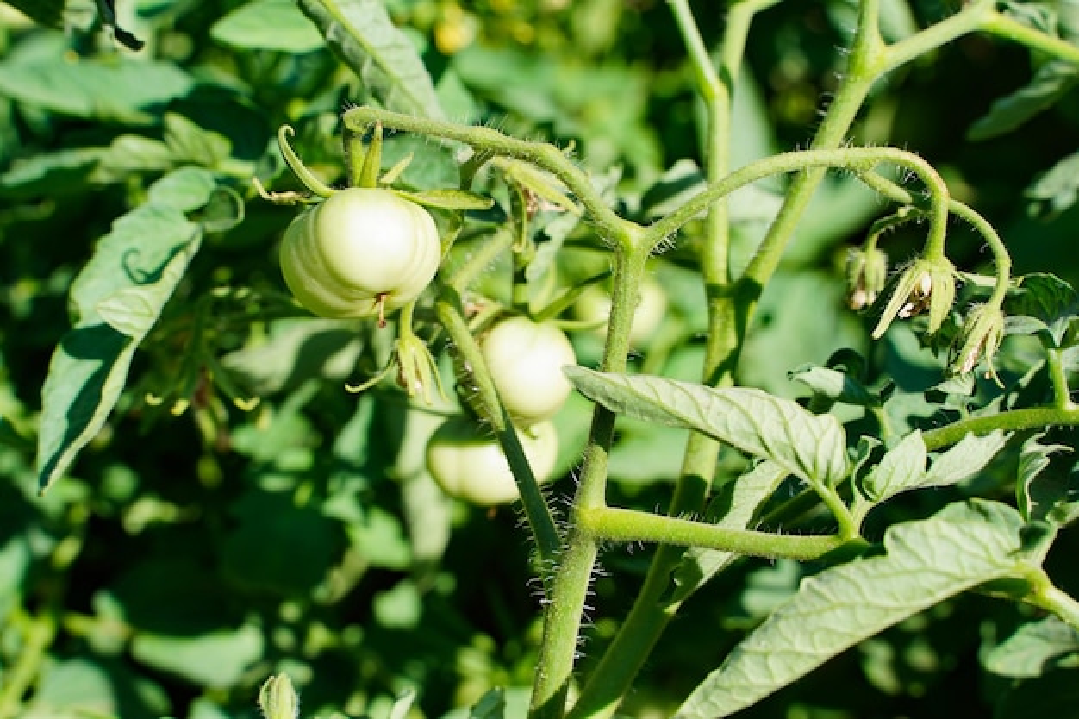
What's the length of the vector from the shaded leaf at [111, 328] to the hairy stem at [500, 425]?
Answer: approx 10.1 cm
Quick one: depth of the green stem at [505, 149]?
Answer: 42.1 cm or so.
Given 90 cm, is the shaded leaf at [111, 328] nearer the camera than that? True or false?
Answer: true
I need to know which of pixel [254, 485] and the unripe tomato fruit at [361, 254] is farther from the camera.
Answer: Pixel [254, 485] is deeper.
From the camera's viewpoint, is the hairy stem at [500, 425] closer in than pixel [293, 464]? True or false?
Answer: true
